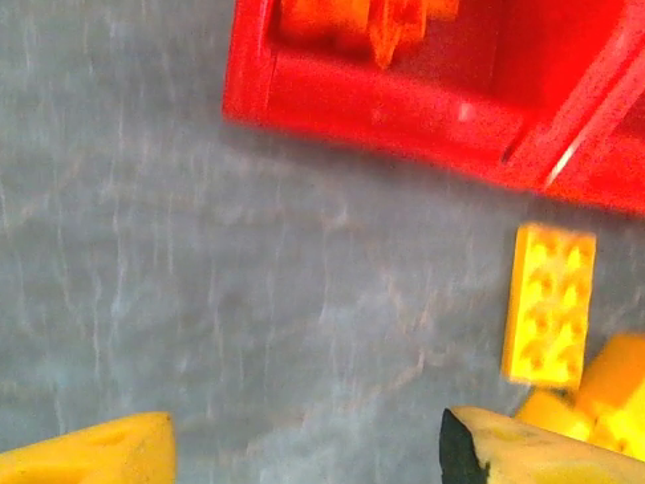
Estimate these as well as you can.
Suppose a fan blew on the yellow brick at (555, 260) from the side that faces the centre of the picture. Which way would it get pushed, right or left?
Answer:
right
For the yellow brick at (555, 260) to stay on its side of the gripper but get farther away, must it move right or left in the camera's view?
Answer:
right
